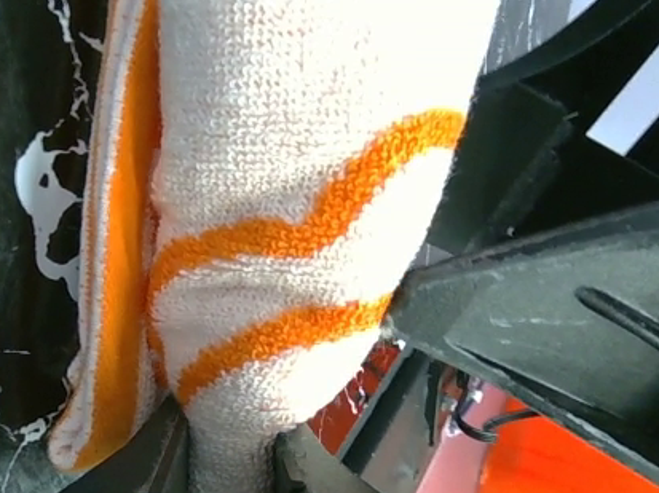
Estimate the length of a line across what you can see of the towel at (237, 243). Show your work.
Real size ≈ 5.9 cm
Endpoints: (84, 223), (406, 266)
Size in pixels = √((406 − 84)² + (266 − 223)²) = 325 px
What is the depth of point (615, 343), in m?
0.121
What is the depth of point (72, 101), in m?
0.120
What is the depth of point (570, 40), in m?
0.171
